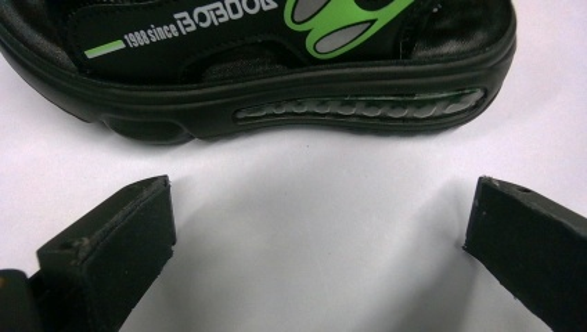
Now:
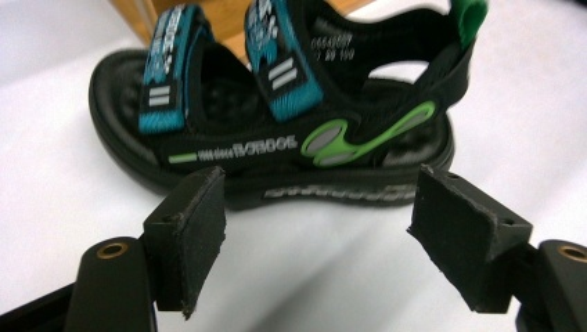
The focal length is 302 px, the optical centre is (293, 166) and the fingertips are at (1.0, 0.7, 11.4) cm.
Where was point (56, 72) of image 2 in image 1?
out of view
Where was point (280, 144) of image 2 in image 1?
[249, 3]
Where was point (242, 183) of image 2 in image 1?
[202, 94]
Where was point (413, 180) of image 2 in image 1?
[459, 80]
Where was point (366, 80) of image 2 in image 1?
out of view
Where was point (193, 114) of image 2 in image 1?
out of view
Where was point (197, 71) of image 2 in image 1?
out of view
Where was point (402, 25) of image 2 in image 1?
out of view
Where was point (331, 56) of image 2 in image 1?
out of view
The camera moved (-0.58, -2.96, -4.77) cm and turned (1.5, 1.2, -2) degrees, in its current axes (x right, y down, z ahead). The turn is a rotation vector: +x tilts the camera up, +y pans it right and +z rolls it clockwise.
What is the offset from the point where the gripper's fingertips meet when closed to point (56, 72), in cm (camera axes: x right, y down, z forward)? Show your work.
Same point in image 1: out of view, so can't triangulate
Estimated depth ~ 20.2 cm
Right of the camera ~ -16.1 cm
Down from the camera ~ -6.4 cm
From the fingertips = (right, down, depth) - fingertips = (-16.1, -6.4, 20.2) - (1.0, 0.7, 11.4) = (-17.1, -7.1, 8.8) cm
Would closing now pinch that exact spot? no
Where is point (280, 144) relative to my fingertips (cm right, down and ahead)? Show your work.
Same point in image 1: (249, 3)
Lens distortion: small
Without the rotation = (249, 3) rotated by (-1.5, -1.2, 2) degrees = (249, 11)
Shift in y = 11 - 144 = -133 px
Pixels from centre = 11 - 166 = -155 px
Depth = (focal length * move down - pixels from centre * move ahead) / shift = (302 * (-2.96) - (-155) * (-4.77)) / (-133) = (-893.92 - 739.35) / (-133) = -1633.27 / (-133) = 12.3 cm
Right of the camera = (x - centre x) * depth / focal length = (280 - 293) * 12.3 / 302 = -0.5 cm
Down from the camera = (y - centre y) * depth / focal length = (144 - 166) * 12.3 / 302 = -0.9 cm
From the fingertips = (right, down, depth) - fingertips = (-0.5, -0.9, 12.3) - (1.0, 0.7, 11.4) = (-1.5, -1.6, 0.9) cm
Would closing now pinch that exact spot? maybe
